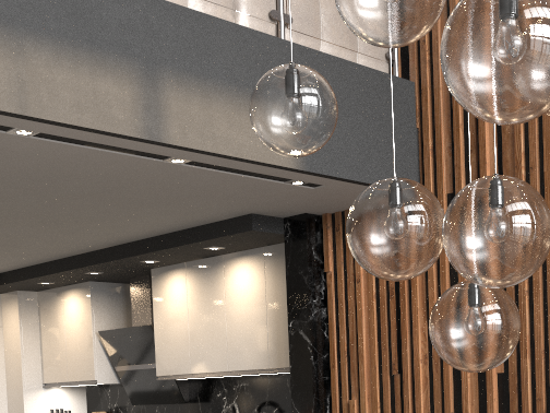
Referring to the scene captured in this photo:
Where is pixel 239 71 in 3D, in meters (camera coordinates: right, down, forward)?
(-0.15, -0.59, 4.66)

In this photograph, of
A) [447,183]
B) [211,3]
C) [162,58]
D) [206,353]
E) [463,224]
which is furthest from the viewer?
[206,353]

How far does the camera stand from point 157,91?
171 inches

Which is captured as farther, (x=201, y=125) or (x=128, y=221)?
(x=128, y=221)

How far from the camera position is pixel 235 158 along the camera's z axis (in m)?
4.59

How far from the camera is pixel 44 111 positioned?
3.96 m

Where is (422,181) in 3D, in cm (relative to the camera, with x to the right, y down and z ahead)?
(82, -14, 541)

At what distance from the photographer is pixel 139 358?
25.2ft

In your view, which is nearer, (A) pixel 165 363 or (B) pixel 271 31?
(B) pixel 271 31

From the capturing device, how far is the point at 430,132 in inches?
212

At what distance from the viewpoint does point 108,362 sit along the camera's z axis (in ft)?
26.3

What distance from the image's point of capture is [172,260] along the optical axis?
7018 mm

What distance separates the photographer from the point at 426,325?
5261 mm

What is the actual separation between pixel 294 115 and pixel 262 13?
2965mm

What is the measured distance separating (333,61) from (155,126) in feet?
3.89

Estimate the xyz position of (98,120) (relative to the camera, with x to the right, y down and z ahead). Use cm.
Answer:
(-69, -32, 411)

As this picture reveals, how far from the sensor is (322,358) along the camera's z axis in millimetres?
5787

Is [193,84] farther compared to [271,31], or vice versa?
[271,31]

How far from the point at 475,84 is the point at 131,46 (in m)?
2.82

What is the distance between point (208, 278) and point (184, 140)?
8.57 ft

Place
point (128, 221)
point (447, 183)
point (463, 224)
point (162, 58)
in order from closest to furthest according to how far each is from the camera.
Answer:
point (463, 224)
point (162, 58)
point (447, 183)
point (128, 221)

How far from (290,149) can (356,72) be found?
317cm

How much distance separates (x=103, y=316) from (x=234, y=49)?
156 inches
